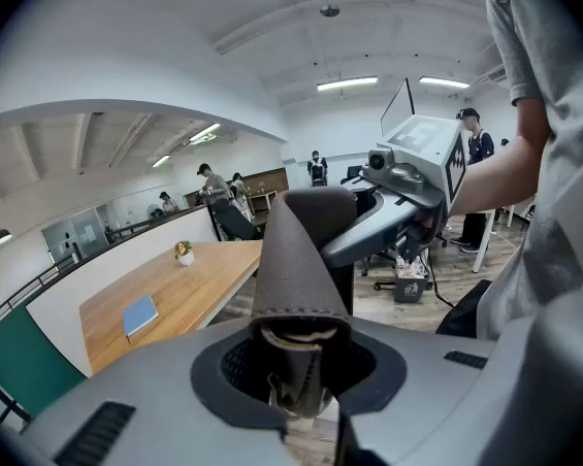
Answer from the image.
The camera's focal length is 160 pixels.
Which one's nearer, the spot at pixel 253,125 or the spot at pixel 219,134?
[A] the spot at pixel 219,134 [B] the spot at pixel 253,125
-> B
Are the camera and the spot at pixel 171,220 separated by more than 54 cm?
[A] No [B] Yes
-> B
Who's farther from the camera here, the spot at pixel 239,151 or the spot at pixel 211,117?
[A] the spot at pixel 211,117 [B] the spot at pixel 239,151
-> B
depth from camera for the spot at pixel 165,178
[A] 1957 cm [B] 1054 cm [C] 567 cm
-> C
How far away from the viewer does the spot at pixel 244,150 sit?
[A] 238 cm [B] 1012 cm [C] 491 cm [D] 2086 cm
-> C
